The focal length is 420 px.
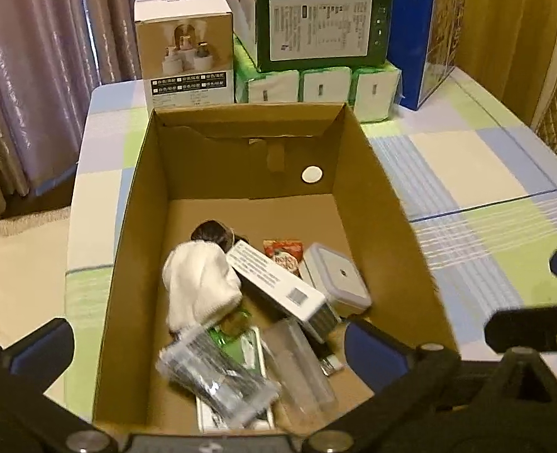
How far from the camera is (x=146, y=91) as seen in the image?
0.556 meters

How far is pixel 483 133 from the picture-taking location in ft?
2.193

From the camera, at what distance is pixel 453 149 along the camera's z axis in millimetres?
625

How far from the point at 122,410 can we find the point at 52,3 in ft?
4.934

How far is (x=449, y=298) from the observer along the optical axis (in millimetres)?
423

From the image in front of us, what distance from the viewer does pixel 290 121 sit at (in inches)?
17.34

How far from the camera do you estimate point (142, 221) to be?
353 millimetres

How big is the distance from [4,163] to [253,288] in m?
1.587

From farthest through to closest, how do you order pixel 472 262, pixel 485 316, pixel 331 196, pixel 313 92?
pixel 313 92, pixel 331 196, pixel 472 262, pixel 485 316

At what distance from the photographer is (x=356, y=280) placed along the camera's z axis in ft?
1.276

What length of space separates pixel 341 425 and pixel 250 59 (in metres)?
0.583

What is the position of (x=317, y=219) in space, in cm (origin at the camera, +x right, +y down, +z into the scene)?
(4.6, -0.8, 49.3)

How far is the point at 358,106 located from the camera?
0.632 metres

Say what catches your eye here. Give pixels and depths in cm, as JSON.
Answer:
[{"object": "small square white lidded container", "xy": [338, 277], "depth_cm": 37.1}, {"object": "red packet", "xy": [286, 251], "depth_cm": 43.2}, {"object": "long white carton", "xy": [277, 286], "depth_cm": 34.1}, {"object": "open brown cardboard box", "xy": [382, 201], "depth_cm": 35.8}, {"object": "silver foil packet", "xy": [215, 378], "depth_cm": 28.8}, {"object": "blue box", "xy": [433, 34], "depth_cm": 61.9}]

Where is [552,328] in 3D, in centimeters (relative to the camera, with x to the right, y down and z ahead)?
(12.6, 4.5, 15.3)

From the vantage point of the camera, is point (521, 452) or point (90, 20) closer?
point (521, 452)

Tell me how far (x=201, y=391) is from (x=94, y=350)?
13.6 cm

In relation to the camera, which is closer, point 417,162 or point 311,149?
point 311,149
